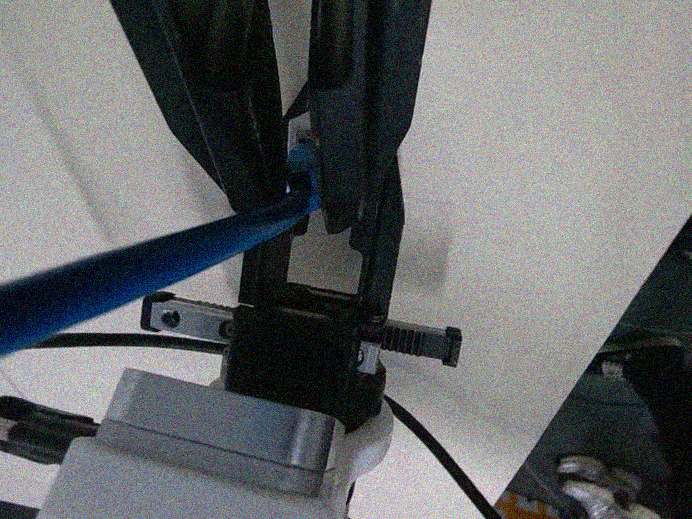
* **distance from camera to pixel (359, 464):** 11 cm.
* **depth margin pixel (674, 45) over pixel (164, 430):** 6 cm.
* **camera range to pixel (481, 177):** 17 cm.
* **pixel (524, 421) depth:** 24 cm.
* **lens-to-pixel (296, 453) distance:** 7 cm.
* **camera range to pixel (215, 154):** 7 cm.
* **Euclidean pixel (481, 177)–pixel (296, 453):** 13 cm.
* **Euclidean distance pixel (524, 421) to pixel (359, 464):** 17 cm.
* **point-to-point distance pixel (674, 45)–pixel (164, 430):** 18 cm.
